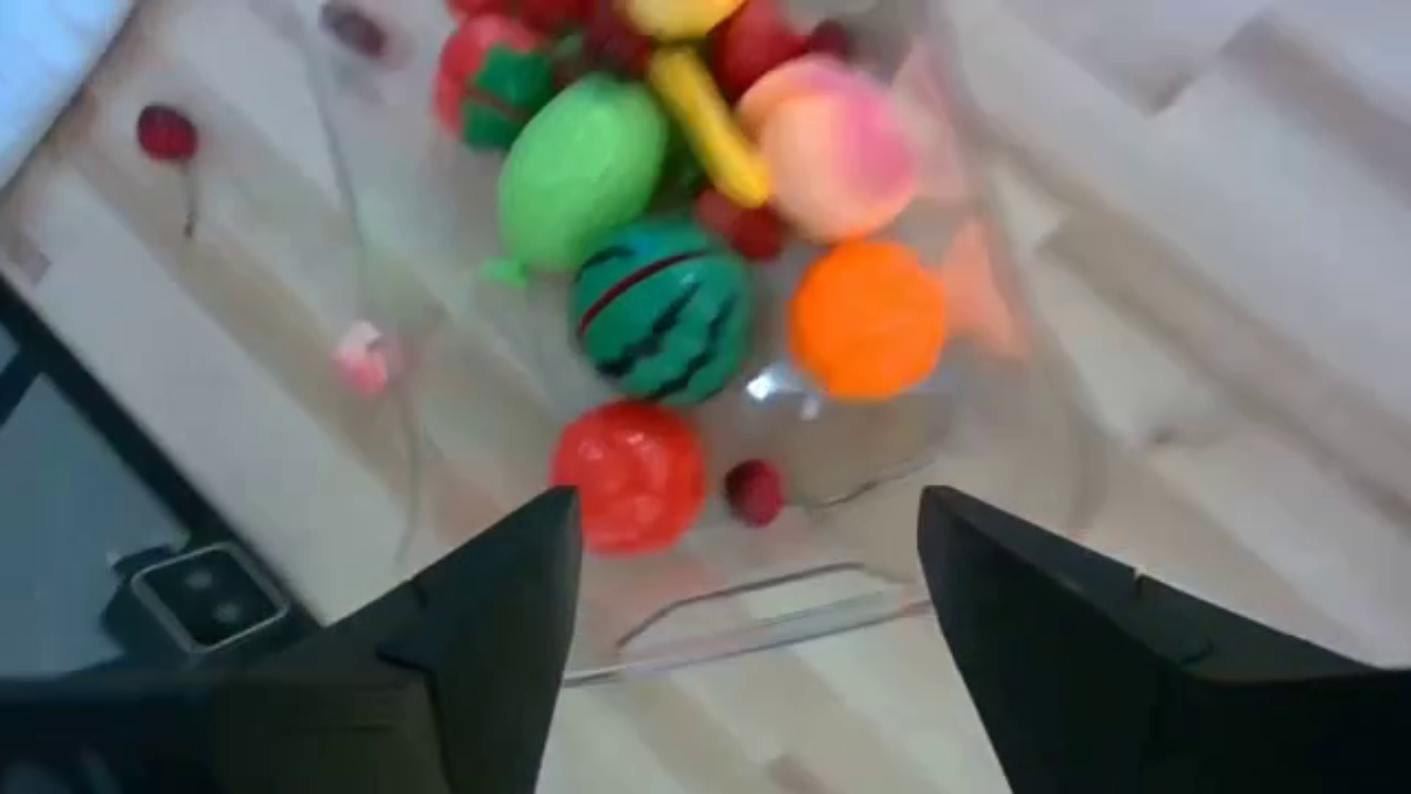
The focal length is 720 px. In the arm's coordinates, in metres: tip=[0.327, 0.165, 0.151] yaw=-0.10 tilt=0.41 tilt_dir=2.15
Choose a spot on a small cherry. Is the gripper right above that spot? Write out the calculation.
Small cherry: at (755, 490)
Where the gripper would land: (845, 424)
Gap right in the image ≈ -0.028 m
Gap up in the image ≈ -0.022 m
Image right, in the arm's axes = (cos(yaw), sin(yaw)) = (cos(-0.10), sin(-0.10)) = (0.995, -0.100)
Image up, in the arm's axes = (-sin(yaw), cos(yaw)) = (0.100, 0.995)
Move = gap right × image right + gap up × image up = -0.028 × (0.995, -0.100) + (-0.022) × (0.100, 0.995) = (-0.030, -0.019) m
Target = tip + move = (0.327, 0.165) + (-0.030, -0.019) = (0.297, 0.146) m
Length of the move = √((-0.030)² + (-0.019)²) = 0.036 m
Lined up (within 0.02 m)? 0.036 ≥ 0.02, so no
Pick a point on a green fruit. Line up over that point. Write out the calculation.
Green fruit: at (578, 164)
Where the gripper would land: (845, 424)
Gap right in the image ≈ -0.082 m
Gap up in the image ≈ 0.085 m
Image right, in the arm's axes = (cos(yaw), sin(yaw)) = (cos(-0.10), sin(-0.10)) = (0.995, -0.100)
Image up, in the arm's axes = (-sin(yaw), cos(yaw)) = (0.100, 0.995)
Move = gap right × image right + gap up × image up = -0.082 × (0.995, -0.100) + 0.085 × (0.100, 0.995) = (-0.073, 0.093) m
Target = tip + move = (0.327, 0.165) + (-0.073, 0.093) = (0.254, 0.258) m
Length of the move = √((-0.073)² + 0.093²) = 0.118 m
Lined up to begin with (within 0.02 m)? 0.118 ≥ 0.02, so no
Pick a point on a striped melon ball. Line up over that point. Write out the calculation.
Striped melon ball: at (664, 305)
Where the gripper would land: (845, 424)
Gap right in the image ≈ -0.047 m
Gap up in the image ≈ 0.038 m
Image right, in the arm's axes = (cos(yaw), sin(yaw)) = (cos(-0.10), sin(-0.10)) = (0.995, -0.100)
Image up, in the arm's axes = (-sin(yaw), cos(yaw)) = (0.100, 0.995)
Move = gap right × image right + gap up × image up = -0.047 × (0.995, -0.100) + 0.038 × (0.100, 0.995) = (-0.043, 0.043) m
Target = tip + move = (0.327, 0.165) + (-0.043, 0.043) = (0.284, 0.208) m
Length of the move = √((-0.043)² + 0.043²) = 0.061 m
Lined up to begin with (within 0.02 m)? 0.061 ≥ 0.02, so no
